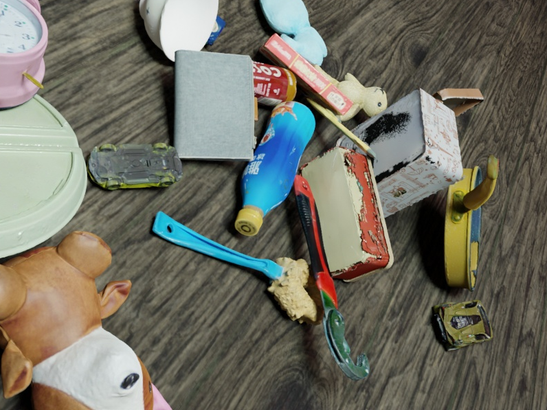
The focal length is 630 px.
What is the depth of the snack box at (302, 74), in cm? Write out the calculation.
Edge pixels: (266, 41), (348, 111)
Physical size ≈ 15.9 cm
Size in pixels = sqrt((348 - 266)^2 + (111 - 41)^2) = 108 px
Distance = focal length * physical size / size in pixels = 630 * 15.9 / 108 = 92.8 cm
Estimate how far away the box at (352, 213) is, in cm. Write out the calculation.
Edge pixels: (329, 149), (366, 274)
Physical size ≈ 17.5 cm
Size in pixels = sqrt((366 - 329)^2 + (274 - 149)^2) = 130 px
Distance = focal length * physical size / size in pixels = 630 * 17.5 / 130 = 84.8 cm
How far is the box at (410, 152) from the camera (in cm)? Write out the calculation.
Edge pixels: (371, 147), (480, 93)
Physical size ≈ 18.6 cm
Size in pixels = sqrt((480 - 371)^2 + (147 - 93)^2) = 122 px
Distance = focal length * physical size / size in pixels = 630 * 18.6 / 122 = 96.0 cm
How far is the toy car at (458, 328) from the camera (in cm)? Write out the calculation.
Edge pixels: (438, 333), (488, 319)
Physical size ≈ 8.1 cm
Size in pixels = sqrt((488 - 438)^2 + (333 - 319)^2) = 52 px
Distance = focal length * physical size / size in pixels = 630 * 8.1 / 52 = 98.1 cm
